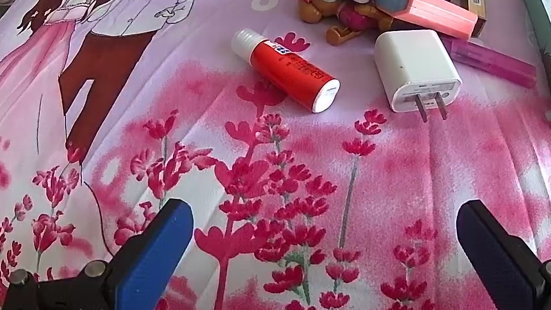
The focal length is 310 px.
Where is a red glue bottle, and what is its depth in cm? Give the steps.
Pixel: (288, 71)
Opposite edges: (272, 84), (294, 52)
Size in the image = sqrt((294 - 272)^2 + (84 - 52)^2) = 39 px
True size ≈ 2.1 cm
Depth = focal length * true size / size in the image = 310 * 2.1 / 39 = 16.7 cm
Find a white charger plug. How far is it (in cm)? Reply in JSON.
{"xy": [414, 69], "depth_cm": 16.3}
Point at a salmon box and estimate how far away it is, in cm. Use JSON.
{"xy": [431, 8], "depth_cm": 17.5}
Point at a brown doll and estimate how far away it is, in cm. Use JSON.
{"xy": [324, 6], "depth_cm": 20.3}
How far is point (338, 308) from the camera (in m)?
0.113
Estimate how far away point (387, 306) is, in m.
0.113
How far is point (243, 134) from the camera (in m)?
0.165
